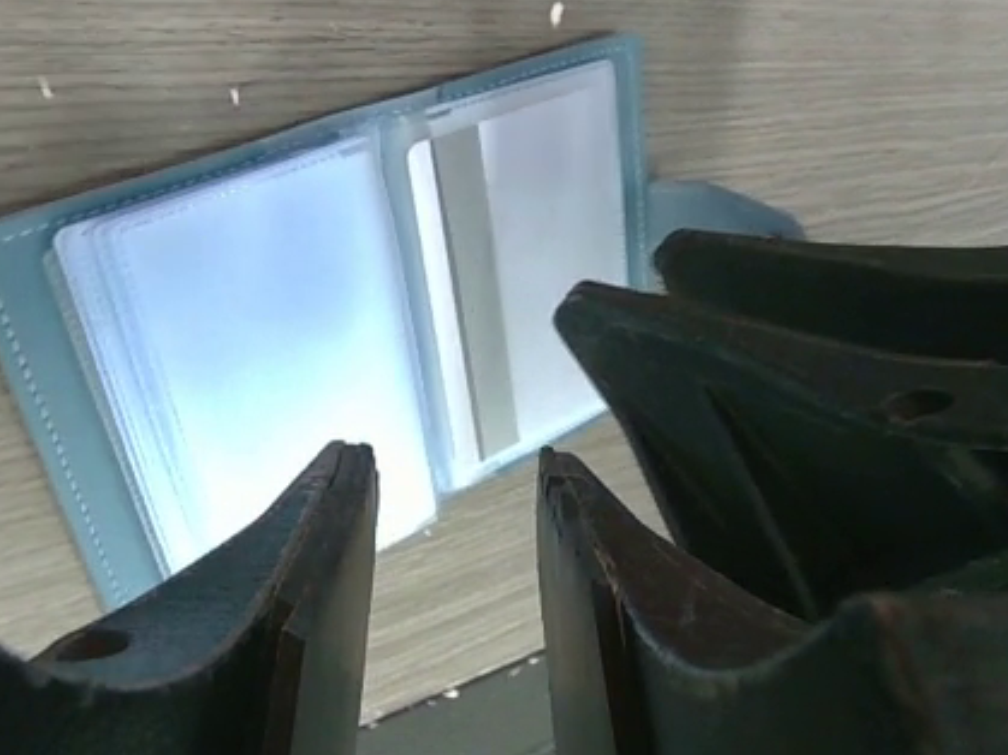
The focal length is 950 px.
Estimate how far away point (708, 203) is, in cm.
24.8
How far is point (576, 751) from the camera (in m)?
0.09
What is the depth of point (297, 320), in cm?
19.3
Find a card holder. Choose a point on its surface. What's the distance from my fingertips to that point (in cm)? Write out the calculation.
Where the fingertips would meet: pixel (452, 472), depth ~ 14.9 cm
Card holder: pixel (352, 277), depth ~ 19.8 cm
Forward = object depth - fingertip depth = 19.8 - 14.9 = 4.9 cm
Right of the fingertips ~ -2.2 cm
Down from the fingertips ~ -3.5 cm
Total distance = sqrt(forward**2 + right**2 + down**2) = sqrt(4.9**2 + (-2.2)**2 + (-3.5)**2) = 6.4 cm
